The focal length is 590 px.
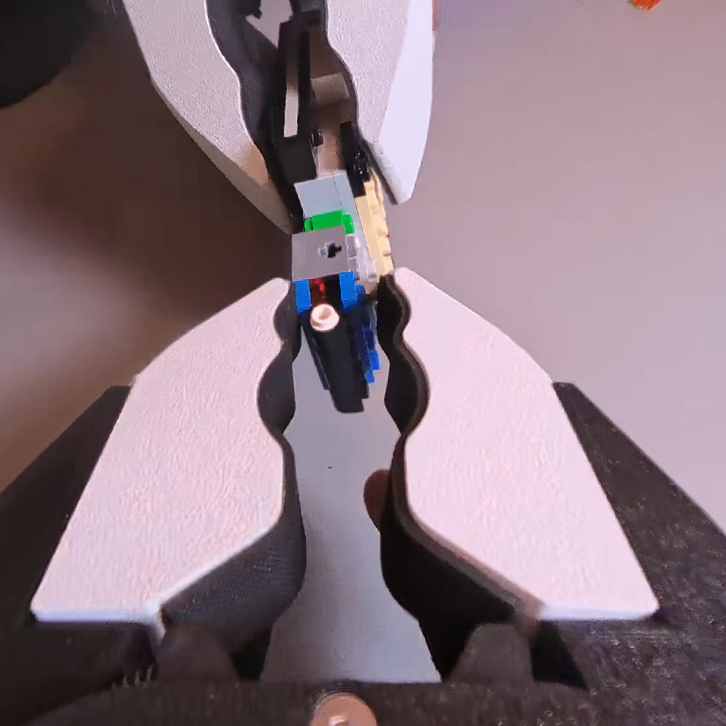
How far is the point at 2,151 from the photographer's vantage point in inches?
11.28

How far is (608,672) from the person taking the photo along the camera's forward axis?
0.061m

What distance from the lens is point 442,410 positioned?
0.091 m

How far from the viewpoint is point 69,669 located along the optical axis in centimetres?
5.9

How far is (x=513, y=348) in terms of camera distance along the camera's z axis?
4.10 inches

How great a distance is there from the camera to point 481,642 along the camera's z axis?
6.2cm

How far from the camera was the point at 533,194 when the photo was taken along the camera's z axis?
219mm
